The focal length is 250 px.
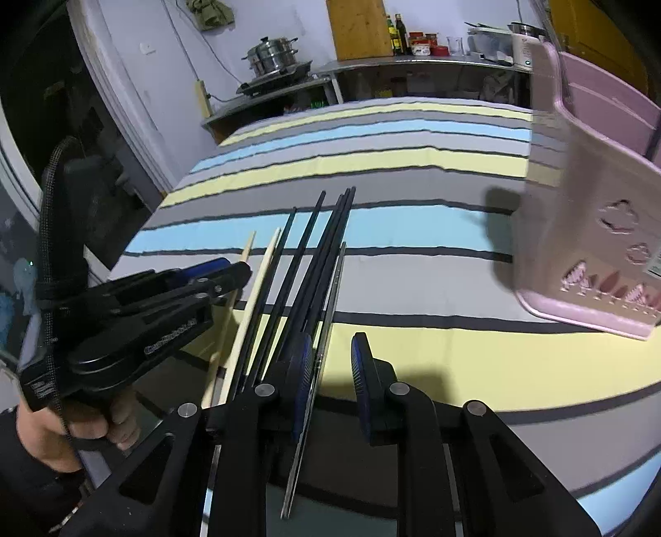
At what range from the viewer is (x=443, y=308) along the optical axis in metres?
0.136

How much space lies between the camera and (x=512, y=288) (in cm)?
12.8

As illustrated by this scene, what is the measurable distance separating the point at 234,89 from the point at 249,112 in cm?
33.6

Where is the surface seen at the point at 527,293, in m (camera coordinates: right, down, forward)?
(0.118, 0.010, 0.117)

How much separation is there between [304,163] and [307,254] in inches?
6.17

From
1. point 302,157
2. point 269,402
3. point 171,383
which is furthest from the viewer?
point 302,157

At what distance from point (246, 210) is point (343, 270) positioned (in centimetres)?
14.7

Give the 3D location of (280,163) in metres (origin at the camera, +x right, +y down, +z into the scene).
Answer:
(-0.064, -0.151, 0.310)

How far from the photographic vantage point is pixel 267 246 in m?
0.212

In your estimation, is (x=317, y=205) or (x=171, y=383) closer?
(x=171, y=383)

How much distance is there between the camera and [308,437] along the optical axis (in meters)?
0.113

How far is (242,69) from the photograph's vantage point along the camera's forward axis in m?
1.155

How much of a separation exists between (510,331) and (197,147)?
1.472 m

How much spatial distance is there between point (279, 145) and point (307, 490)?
0.417m

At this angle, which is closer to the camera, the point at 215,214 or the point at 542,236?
the point at 542,236

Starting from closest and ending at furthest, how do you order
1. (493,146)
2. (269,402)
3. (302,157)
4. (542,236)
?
(269,402) → (542,236) → (493,146) → (302,157)

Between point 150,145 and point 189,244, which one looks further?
point 150,145

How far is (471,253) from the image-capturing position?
0.499 feet

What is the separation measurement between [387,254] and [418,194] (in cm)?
7.1

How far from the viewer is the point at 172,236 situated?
28.2 centimetres

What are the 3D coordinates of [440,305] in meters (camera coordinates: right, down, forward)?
(0.065, 0.017, 0.137)

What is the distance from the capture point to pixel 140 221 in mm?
2135

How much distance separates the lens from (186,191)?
0.363 meters
